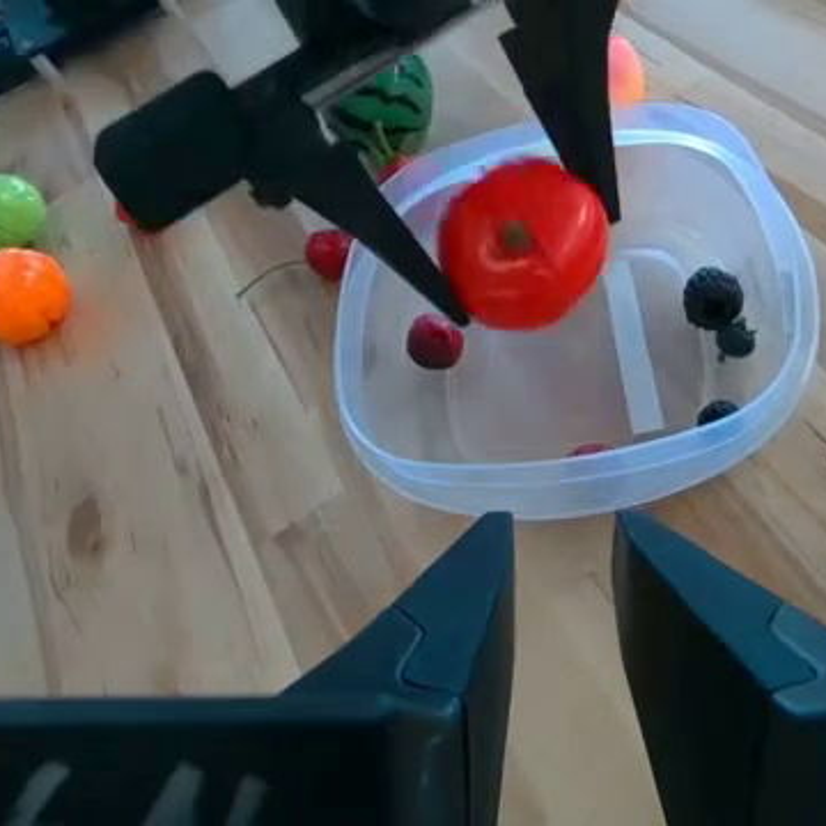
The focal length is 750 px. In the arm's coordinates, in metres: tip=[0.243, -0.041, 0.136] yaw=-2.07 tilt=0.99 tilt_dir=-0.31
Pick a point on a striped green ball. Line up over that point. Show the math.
Striped green ball: pixel (377, 118)
Spot straight below the gripper: (671, 745)
Error right in the picture ≈ -0.107 m
Error up in the picture ≈ 0.290 m
Picture right, in the arm's axes = (cos(yaw), sin(yaw)) = (cos(-2.07), sin(-2.07)) = (-0.479, -0.878)
Picture up, in the arm's axes = (-sin(yaw), cos(yaw)) = (0.878, -0.479)
Move = error right × picture right + error up × picture up = -0.107 × (-0.479, -0.878) + 0.290 × (0.878, -0.479) = (0.306, -0.045) m
New position = tip + move = (0.243, -0.041) + (0.306, -0.045) = (0.549, -0.086) m
Length of the move = √(0.306² + (-0.045)²) = 0.309 m
Lined up to begin with (within 0.02 m)? 0.309 ≥ 0.02, so no
